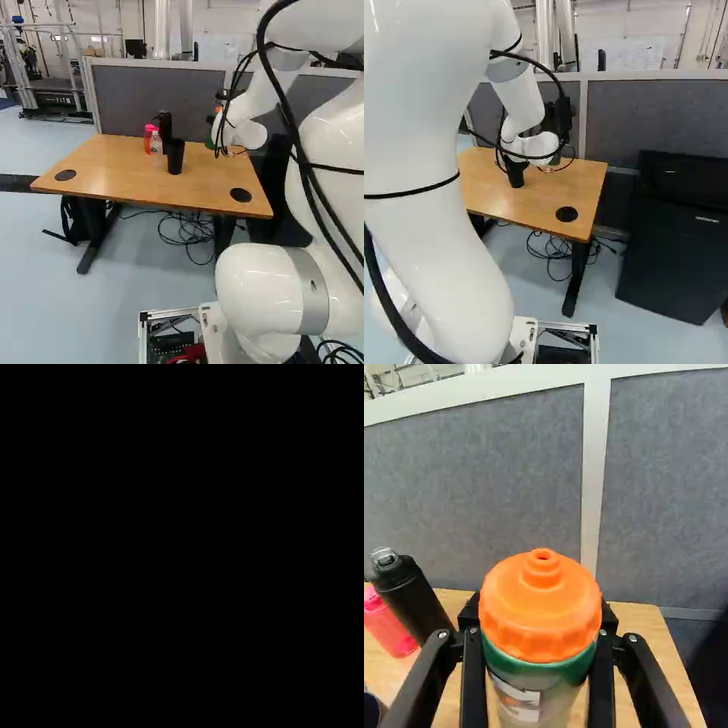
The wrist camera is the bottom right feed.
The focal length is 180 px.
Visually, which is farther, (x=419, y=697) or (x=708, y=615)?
(x=708, y=615)

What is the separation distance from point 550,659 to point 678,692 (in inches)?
14.74

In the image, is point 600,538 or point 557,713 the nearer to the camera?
point 557,713

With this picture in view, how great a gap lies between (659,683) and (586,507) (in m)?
0.347

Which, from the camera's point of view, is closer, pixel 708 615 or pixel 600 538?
pixel 600 538

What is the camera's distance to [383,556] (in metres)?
0.283

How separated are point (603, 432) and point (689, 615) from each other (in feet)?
1.694

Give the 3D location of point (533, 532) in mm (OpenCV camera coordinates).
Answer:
(-31, -34, 453)

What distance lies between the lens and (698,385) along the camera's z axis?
0.280 meters

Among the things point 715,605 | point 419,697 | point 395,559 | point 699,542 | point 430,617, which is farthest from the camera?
point 715,605

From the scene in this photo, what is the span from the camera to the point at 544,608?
8.3 centimetres

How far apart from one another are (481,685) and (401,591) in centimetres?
28.8

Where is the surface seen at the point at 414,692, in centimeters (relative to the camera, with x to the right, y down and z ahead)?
(-6.3, 7.0, 8.0)

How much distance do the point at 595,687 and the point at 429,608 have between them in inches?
13.52

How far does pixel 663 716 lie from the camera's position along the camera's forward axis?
7.7 cm

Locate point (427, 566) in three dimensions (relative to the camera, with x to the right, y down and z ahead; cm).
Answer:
(-38.4, 6.8, 57.1)

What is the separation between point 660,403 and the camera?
0.299 metres

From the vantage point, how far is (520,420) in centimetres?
34.2

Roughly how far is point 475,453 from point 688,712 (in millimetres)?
603

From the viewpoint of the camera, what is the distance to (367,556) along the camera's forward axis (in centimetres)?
59.7

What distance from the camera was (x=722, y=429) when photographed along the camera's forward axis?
30.2 cm

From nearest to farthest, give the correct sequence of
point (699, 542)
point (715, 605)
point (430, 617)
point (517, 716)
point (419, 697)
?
point (419, 697)
point (517, 716)
point (430, 617)
point (699, 542)
point (715, 605)

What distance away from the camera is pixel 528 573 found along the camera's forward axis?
0.088 m
